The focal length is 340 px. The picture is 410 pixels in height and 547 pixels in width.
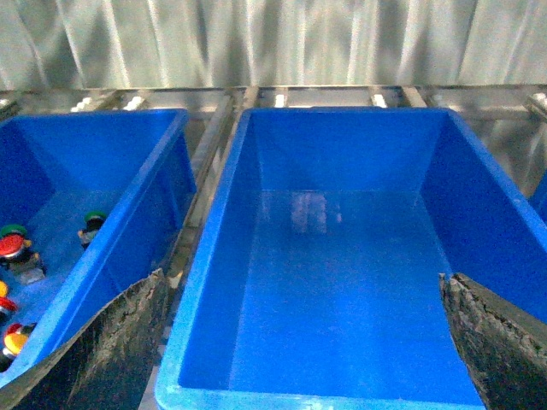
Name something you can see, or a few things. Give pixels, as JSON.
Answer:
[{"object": "empty single-rimmed crate", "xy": [342, 116]}]

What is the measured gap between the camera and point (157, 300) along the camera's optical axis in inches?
3.77

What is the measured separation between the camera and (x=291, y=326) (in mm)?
456

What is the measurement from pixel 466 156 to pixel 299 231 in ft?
0.951

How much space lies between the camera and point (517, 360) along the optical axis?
2.87 inches

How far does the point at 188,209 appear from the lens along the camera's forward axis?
612mm

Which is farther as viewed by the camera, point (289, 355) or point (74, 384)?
point (289, 355)

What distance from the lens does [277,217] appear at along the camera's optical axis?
644 mm

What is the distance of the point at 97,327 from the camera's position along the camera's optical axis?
7.6 centimetres

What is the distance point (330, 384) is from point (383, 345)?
3.37 inches

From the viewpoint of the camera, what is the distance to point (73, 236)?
0.619 metres

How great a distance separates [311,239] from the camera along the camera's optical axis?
1.944 ft

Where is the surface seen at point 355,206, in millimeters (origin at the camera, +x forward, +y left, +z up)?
(660, -159, 6)

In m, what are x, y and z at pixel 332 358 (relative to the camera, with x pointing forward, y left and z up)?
(0.418, -0.073, -0.184)

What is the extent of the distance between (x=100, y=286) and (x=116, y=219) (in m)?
0.082

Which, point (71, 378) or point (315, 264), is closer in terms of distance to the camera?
point (71, 378)

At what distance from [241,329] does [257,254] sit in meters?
0.143
